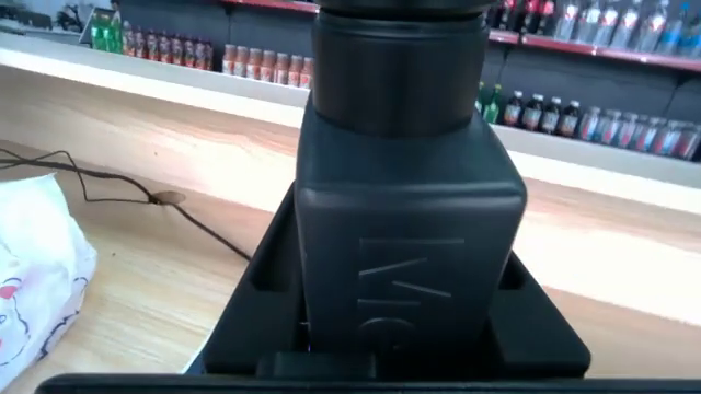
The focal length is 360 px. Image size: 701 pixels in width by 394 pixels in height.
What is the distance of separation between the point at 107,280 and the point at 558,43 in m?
1.919

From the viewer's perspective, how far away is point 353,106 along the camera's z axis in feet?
0.204

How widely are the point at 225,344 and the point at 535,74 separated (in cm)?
201.6

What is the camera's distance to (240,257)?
0.427 meters

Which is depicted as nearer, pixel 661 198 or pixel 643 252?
pixel 661 198

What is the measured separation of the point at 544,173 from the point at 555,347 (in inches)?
10.98

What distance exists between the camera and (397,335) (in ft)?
0.237

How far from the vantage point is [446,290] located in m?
0.065

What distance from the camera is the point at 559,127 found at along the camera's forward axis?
1614mm

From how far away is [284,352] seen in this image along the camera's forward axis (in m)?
0.066

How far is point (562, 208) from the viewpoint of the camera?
1.342ft

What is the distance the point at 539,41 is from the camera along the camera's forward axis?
1.644 m

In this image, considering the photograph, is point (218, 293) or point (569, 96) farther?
point (569, 96)

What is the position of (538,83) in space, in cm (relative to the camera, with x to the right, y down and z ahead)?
(92.2, -58.3, 175.1)

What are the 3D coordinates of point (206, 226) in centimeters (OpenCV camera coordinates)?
(-19.1, 3.2, 47.9)

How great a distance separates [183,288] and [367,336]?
345 millimetres

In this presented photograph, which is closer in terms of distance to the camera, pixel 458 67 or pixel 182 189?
pixel 458 67

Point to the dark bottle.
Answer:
(513, 109)
